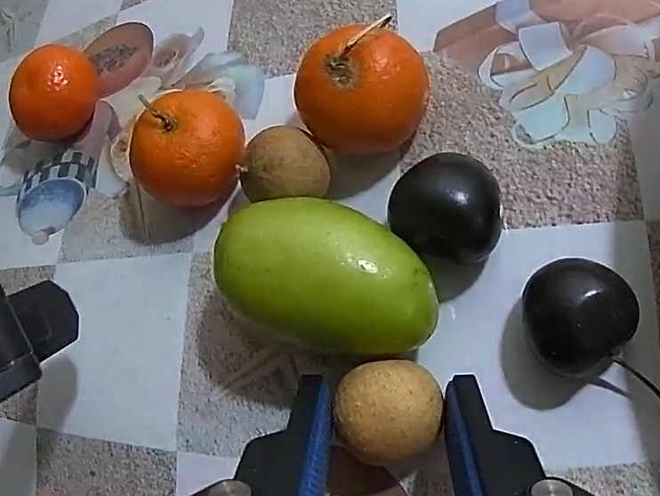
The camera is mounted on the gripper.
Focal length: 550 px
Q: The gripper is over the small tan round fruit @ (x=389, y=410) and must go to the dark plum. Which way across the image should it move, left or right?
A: Right
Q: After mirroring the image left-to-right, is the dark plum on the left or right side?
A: Left
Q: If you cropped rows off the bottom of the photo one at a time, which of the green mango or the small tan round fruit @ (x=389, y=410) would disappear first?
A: The small tan round fruit
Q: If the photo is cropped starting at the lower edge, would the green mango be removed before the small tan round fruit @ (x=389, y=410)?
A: No
